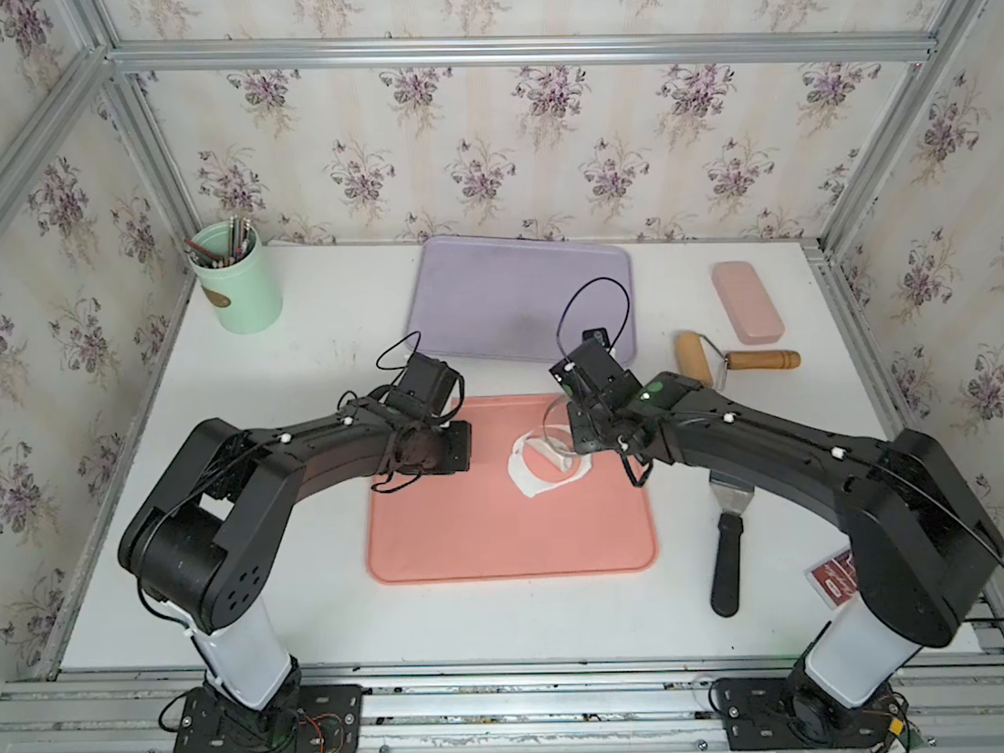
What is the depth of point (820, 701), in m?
0.652
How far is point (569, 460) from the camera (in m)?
0.935
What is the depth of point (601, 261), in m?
1.211
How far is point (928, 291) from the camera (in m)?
1.038
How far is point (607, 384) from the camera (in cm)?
69.6
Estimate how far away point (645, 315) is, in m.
1.137
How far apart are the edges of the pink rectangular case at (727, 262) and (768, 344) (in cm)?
17.3
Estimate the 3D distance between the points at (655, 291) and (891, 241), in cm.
39.3
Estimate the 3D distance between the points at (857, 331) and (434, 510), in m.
0.784
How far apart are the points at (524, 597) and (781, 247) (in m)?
0.805
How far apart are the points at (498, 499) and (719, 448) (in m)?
0.420
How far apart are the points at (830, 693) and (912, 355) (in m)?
0.631
